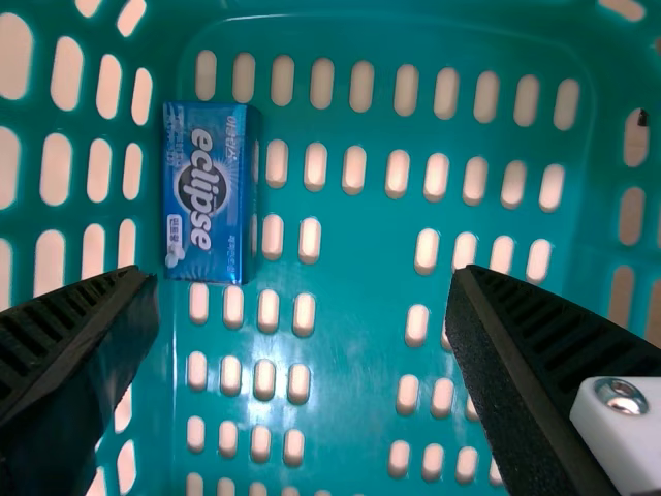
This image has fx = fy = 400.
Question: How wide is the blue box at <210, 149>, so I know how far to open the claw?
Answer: approx. 3.9 centimetres

